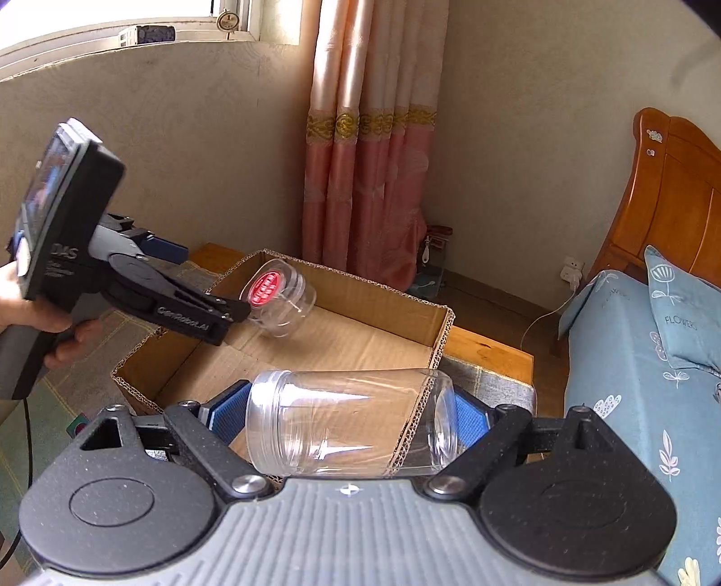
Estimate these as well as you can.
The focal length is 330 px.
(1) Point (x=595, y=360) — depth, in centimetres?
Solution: Point (x=595, y=360) sits about 75.1 cm away.
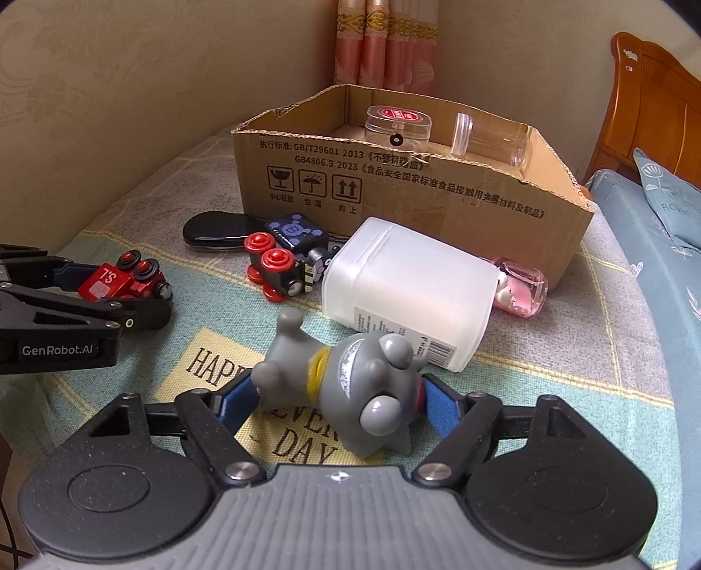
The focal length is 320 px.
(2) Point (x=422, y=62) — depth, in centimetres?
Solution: Point (x=422, y=62) sits about 80.8 cm away.
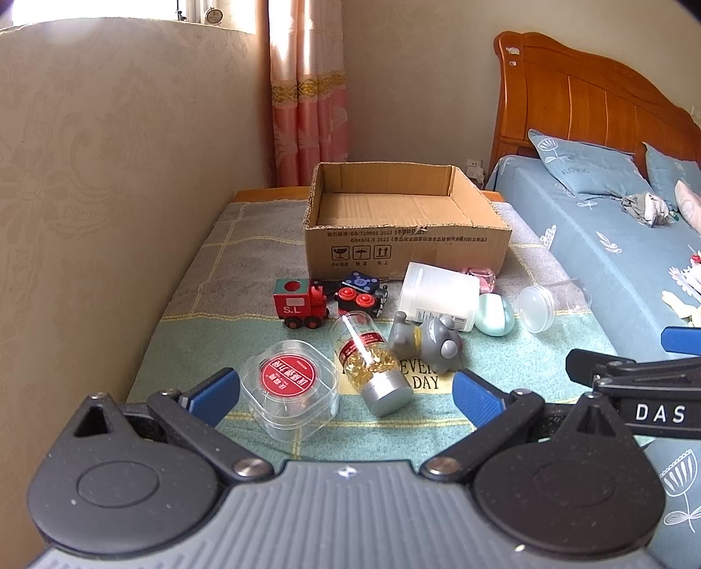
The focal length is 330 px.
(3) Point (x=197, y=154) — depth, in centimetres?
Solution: Point (x=197, y=154) sits about 44.9 cm away.
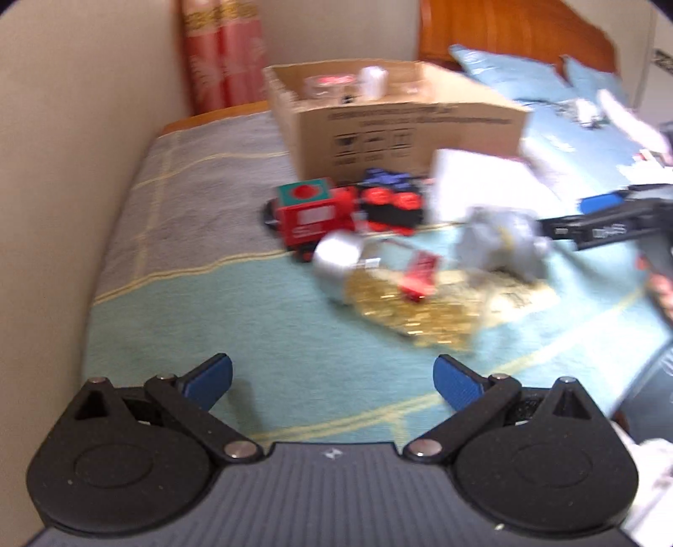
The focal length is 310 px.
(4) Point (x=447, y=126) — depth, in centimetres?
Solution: Point (x=447, y=126) sits about 24.2 cm away.
